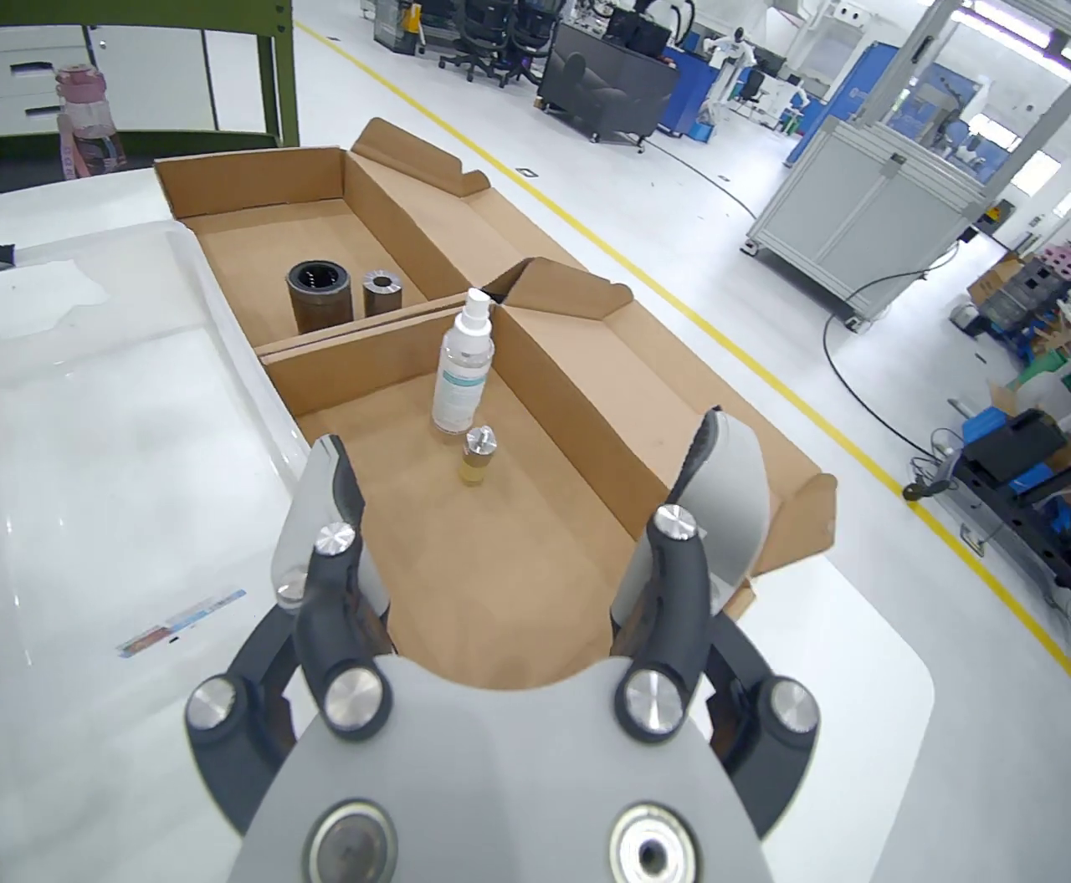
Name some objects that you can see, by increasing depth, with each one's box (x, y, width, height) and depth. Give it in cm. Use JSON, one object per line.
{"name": "clear spray bottle", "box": [432, 288, 62, 146], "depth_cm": 29.5}
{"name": "small silver metal cylinder", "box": [459, 426, 38, 59], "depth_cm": 31.4}
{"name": "dark metal cylinder", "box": [287, 260, 67, 74], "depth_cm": 33.4}
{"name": "cardboard box", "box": [262, 258, 574, 430], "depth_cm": 34.5}
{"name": "small silver metal cylinder", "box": [362, 270, 40, 47], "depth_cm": 38.6}
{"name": "cardboard box", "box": [156, 119, 426, 236], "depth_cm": 45.6}
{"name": "black office chair", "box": [438, 0, 74, 82], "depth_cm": 309.0}
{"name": "black office chair", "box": [499, 0, 66, 88], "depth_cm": 322.8}
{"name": "black office chair", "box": [737, 68, 28, 43], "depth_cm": 585.0}

